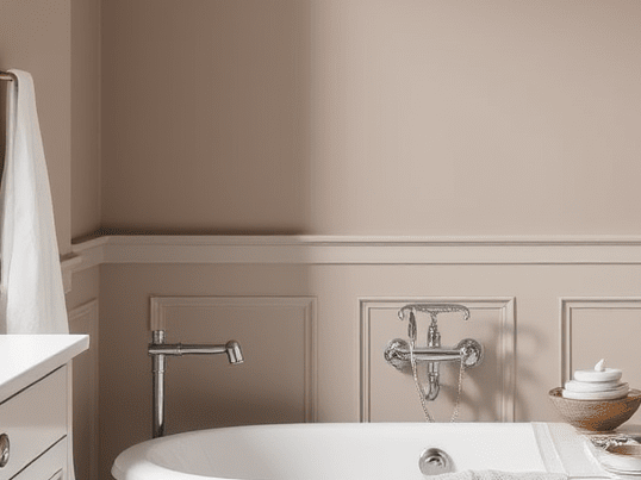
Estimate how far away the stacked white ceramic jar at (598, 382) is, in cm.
351.0
